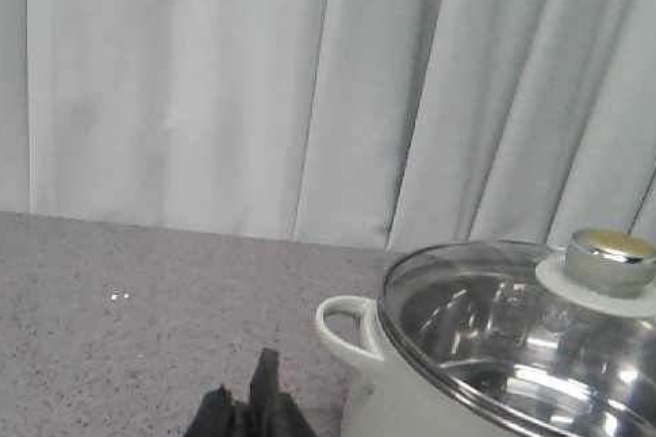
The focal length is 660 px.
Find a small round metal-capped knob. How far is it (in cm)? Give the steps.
Pixel: (613, 260)
Endpoints: (601, 292), (620, 233)
Size in the image = √((620 - 601)² + (292 - 233)²) = 62 px
True size ≈ 3.6 cm
Distance = focal length × true size / size in the image = 660 × 3.6 / 62 = 38.3 cm
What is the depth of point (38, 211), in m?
0.811
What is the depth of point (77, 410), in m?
0.499
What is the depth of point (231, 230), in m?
0.826
